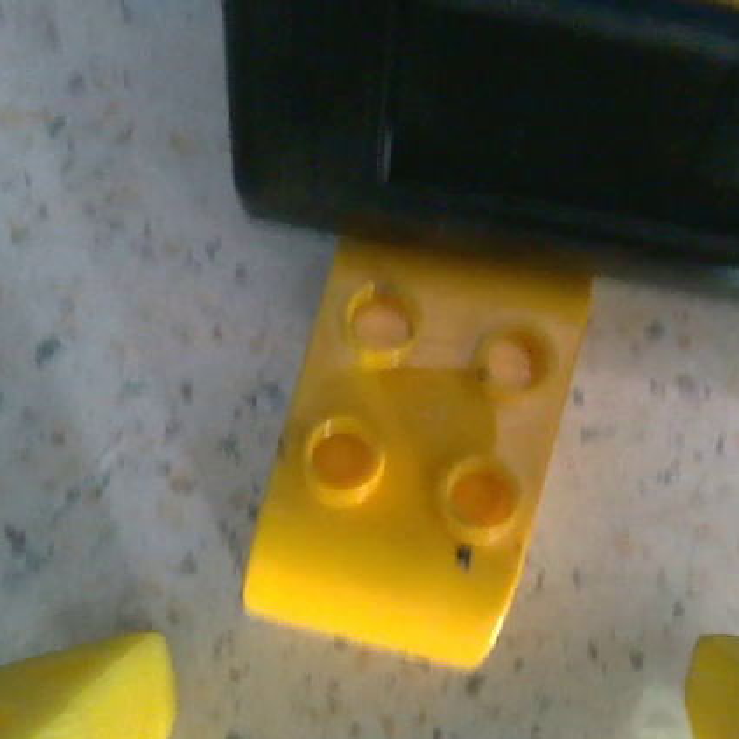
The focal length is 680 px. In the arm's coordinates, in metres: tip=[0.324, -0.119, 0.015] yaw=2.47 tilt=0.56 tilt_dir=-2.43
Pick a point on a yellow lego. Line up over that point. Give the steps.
Yellow lego: pixel (410, 475)
Going straight down, the gripper lands at: (424, 660)
Gap right in the picture ≈ -0.004 m
Gap up in the picture ≈ 0.026 m
Picture right, in the arm's axes = (cos(yaw), sin(yaw)) = (cos(2.47), sin(2.47)) = (-0.783, 0.622)
Picture up, in the arm's axes = (-sin(yaw), cos(yaw)) = (-0.622, -0.783)
Move = gap right × picture right + gap up × picture up = -0.004 × (-0.783, 0.622) + 0.026 × (-0.622, -0.783) = (-0.013, -0.023) m
Goal = tip + move = (0.324, -0.119) + (-0.013, -0.023) = (0.311, -0.142) m
Distance to move = √((-0.013)² + (-0.023)²) = 0.026 m
Lined up before the move (within 0.02 m)? 0.026 ≥ 0.02, so no
